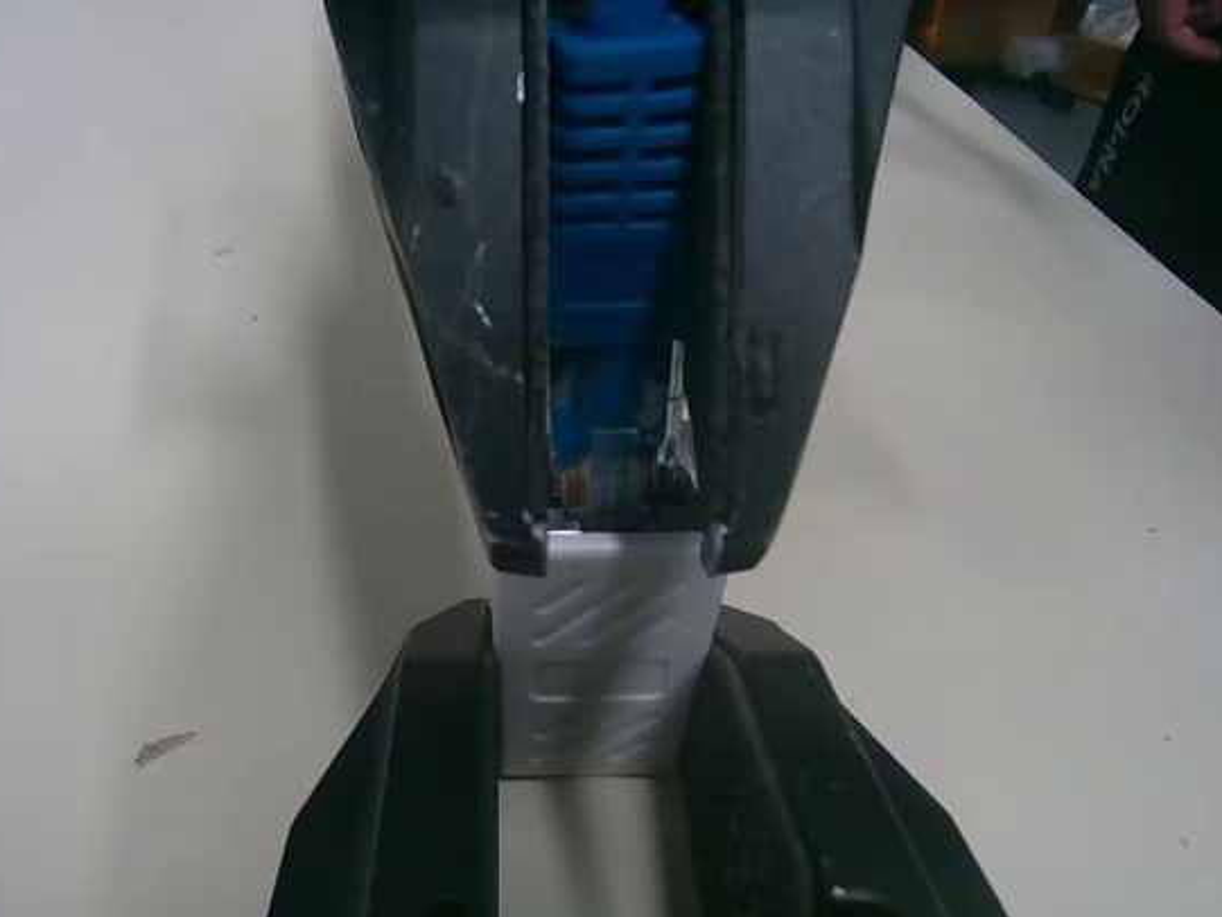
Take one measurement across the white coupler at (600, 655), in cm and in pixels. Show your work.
True size ≈ 1.8 cm
Edge pixels: (498, 655), (703, 655)
Size in the image = 703 − 498 = 205 px
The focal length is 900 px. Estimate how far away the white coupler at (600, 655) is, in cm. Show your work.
Depth = focal length × true size ÷ size in the image = 900 × 1.8 ÷ 205 = 7.9 cm
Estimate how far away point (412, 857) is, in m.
0.062
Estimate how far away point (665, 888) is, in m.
0.088
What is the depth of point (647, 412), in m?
0.073
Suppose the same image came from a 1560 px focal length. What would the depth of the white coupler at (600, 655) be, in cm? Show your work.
Depth = focal length × true size ÷ size in the image = 1560 × 1.8 ÷ 205 = 13.7 cm
